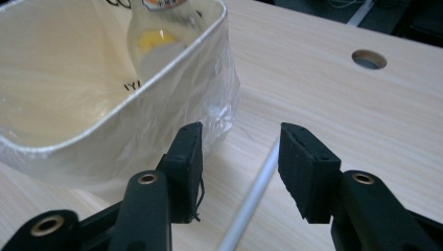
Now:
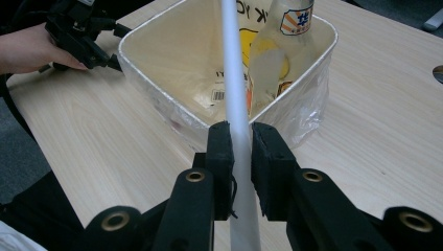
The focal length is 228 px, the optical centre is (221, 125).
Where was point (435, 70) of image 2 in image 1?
[354, 55]
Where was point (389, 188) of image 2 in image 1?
hidden
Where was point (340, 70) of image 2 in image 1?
[265, 66]
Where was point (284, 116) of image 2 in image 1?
[179, 119]
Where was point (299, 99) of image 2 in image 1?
[195, 94]
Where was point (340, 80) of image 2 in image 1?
[266, 76]
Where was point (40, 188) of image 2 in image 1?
out of view
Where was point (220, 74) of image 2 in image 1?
[131, 87]
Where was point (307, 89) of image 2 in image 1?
[202, 79]
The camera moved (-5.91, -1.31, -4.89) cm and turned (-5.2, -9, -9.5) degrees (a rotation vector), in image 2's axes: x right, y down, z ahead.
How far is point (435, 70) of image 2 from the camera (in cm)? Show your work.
In image 1: (354, 55)
Lens distortion: small
With the camera's turn undone = (354, 55) rotated by (5.2, 9, 9.5) degrees = (426, 52)
Shift in y = 52 − 70 = -18 px
Pixels from centre = 52 − 125 = -73 px
Depth = (focal length × move down − pixels from centre × move ahead) ÷ shift = (228 × (-1.31) − (-73) × (-4.89)) ÷ (-18) = (-298.68 − 356.97) ÷ (-18) = -655.65 ÷ (-18) = 36.4 cm
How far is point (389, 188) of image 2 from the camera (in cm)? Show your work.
In image 1: hidden, so can't triangulate
Depth ≈ 26.3 cm
